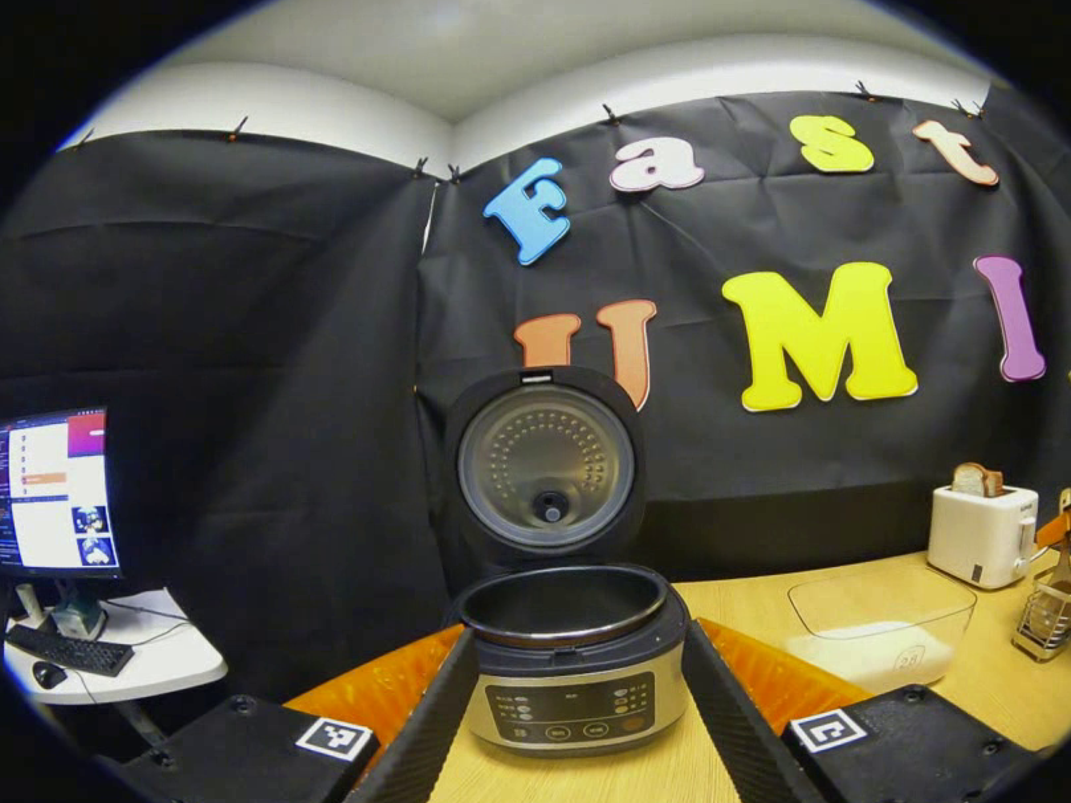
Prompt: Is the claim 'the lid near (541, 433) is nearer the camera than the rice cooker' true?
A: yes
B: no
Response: B

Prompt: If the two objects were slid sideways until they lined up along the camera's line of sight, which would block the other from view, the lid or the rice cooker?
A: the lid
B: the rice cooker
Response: B

